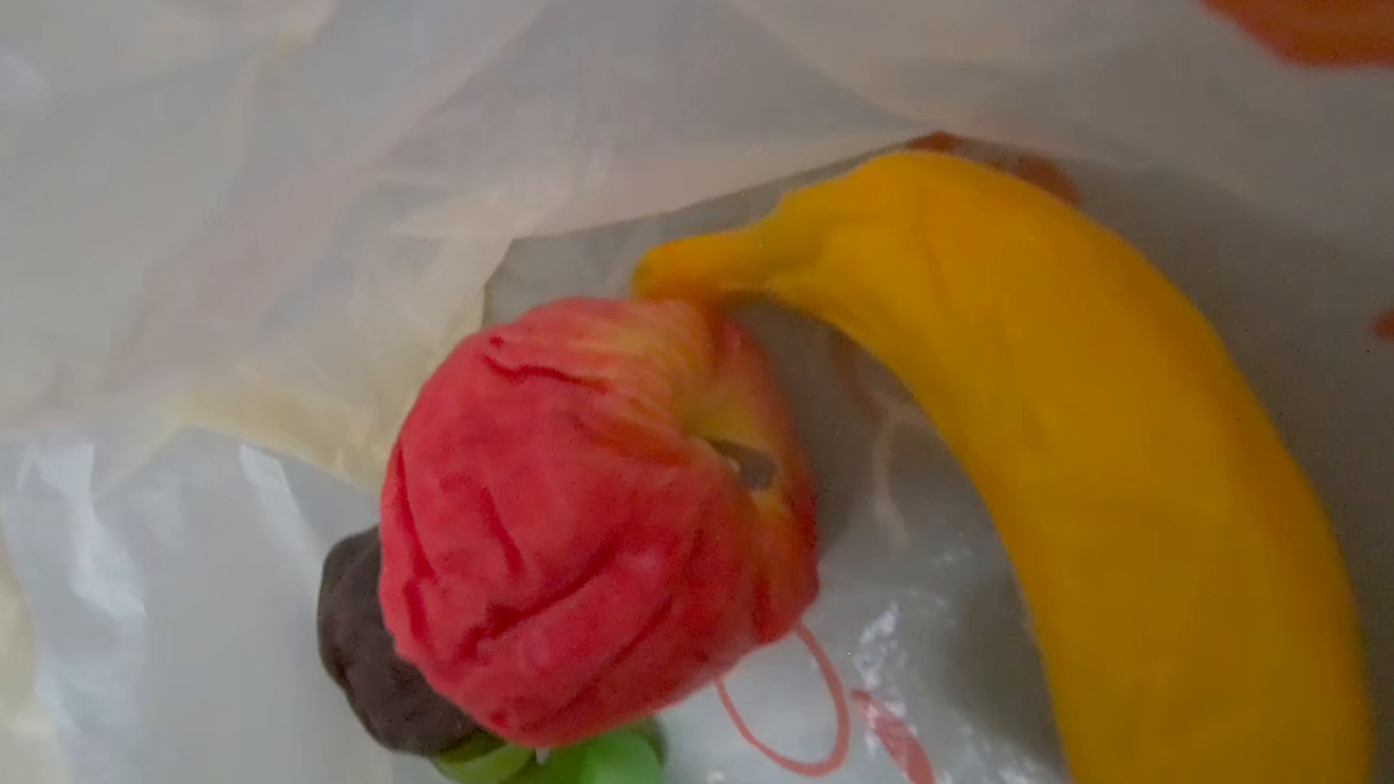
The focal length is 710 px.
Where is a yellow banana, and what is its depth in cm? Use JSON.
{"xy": [1083, 393], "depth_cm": 7.8}
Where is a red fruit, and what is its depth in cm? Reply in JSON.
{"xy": [597, 495], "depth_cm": 9.5}
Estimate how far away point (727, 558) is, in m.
0.101
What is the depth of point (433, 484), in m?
0.103
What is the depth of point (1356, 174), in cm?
8.0
